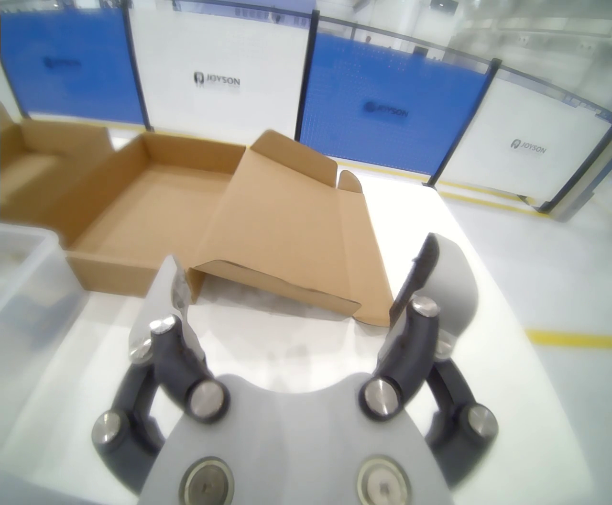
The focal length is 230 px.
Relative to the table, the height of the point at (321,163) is 0.053 m.
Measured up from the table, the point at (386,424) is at 0.210 m.
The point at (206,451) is 0.201 m above the table.
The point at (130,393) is 0.182 m above the table.
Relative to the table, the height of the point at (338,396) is 0.205 m.
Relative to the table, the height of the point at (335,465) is 0.208 m.
